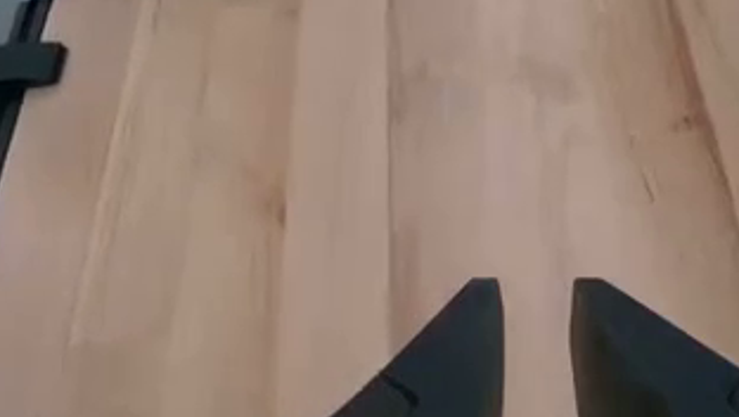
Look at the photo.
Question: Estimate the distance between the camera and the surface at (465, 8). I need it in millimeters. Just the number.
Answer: 369

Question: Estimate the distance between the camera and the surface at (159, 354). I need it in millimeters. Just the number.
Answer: 326

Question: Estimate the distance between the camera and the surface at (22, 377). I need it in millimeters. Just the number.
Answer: 339

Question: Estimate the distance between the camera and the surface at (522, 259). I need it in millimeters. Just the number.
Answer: 299

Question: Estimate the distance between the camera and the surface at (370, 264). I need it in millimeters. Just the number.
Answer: 317

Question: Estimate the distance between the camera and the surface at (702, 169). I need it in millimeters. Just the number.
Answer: 294

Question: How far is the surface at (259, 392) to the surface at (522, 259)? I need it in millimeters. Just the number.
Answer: 113

